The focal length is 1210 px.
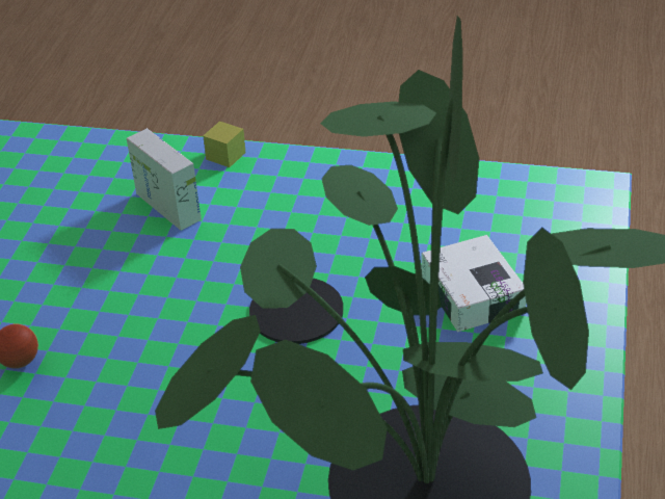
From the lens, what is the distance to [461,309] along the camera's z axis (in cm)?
107.4

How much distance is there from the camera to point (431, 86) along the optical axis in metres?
0.753

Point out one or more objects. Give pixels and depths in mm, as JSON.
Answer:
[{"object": "box", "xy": [474, 282], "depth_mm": 1096}, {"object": "coaster", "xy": [300, 316], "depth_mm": 1109}, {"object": "ball", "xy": [15, 346], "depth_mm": 1052}, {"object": "block", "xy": [224, 143], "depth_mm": 1279}]

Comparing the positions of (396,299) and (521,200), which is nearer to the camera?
(396,299)

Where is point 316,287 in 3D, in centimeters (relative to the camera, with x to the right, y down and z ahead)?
(-1.5, 3.6, 113.9)

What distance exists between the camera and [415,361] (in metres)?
0.746

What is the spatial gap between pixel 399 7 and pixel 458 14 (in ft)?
0.464

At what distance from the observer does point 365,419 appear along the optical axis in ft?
2.241

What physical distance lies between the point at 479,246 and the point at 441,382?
0.349 metres

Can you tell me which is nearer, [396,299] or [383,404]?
[396,299]

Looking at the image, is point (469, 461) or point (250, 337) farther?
point (469, 461)

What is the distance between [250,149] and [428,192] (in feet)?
2.010

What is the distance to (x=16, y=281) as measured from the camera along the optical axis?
117.0cm

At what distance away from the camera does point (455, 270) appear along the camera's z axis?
1.109m

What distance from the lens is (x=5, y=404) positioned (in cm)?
104.4

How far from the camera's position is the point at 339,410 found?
26.78 inches

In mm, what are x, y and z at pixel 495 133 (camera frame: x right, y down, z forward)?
(327, -233, 2432)
